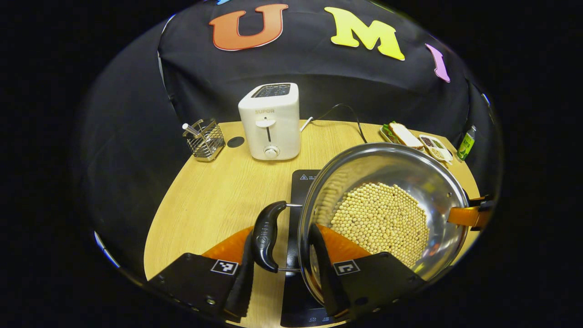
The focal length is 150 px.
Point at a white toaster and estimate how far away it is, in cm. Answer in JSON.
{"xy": [270, 104], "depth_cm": 23.4}
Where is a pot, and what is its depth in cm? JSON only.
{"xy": [387, 163], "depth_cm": 19.7}
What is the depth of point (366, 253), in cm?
7.6
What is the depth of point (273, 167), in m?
0.321
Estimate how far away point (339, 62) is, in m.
0.372
